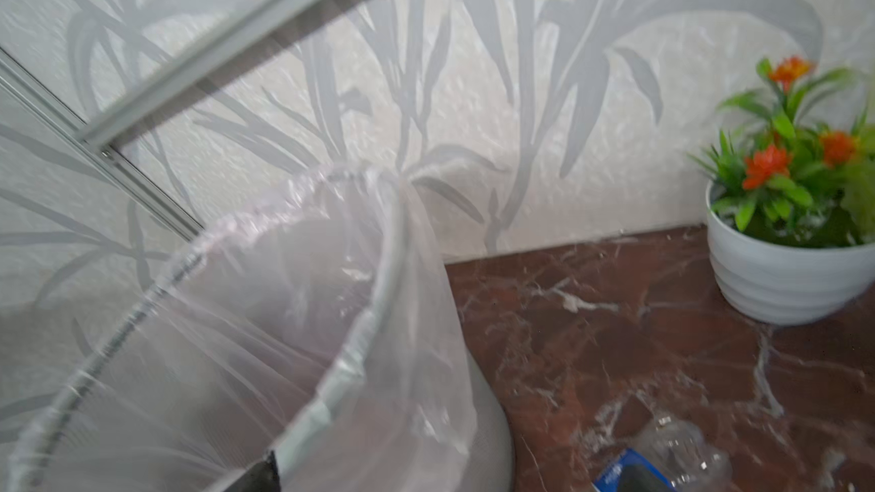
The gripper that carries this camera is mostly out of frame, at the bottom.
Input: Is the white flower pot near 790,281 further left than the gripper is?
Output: No
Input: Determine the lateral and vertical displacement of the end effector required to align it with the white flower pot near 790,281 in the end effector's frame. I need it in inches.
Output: Move the gripper 10.9 inches to the right and 1.2 inches down.
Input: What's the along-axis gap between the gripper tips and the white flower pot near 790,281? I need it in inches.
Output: The white flower pot near 790,281: 6.9 inches.
